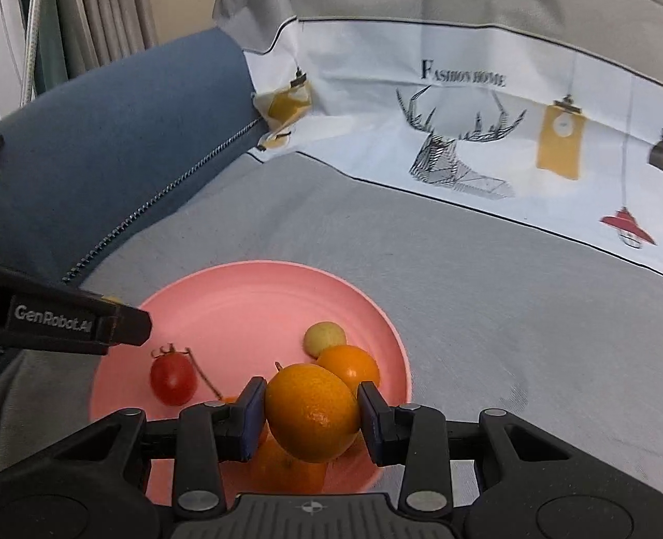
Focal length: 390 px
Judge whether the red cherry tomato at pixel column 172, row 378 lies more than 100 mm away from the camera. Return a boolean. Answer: True
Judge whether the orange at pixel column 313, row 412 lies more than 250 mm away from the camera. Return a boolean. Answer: False
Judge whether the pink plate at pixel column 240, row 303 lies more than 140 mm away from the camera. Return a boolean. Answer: True
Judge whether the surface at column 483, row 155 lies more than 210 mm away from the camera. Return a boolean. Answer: True
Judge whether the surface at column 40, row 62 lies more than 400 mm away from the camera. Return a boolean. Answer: True
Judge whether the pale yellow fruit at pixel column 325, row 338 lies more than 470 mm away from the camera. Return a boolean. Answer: False
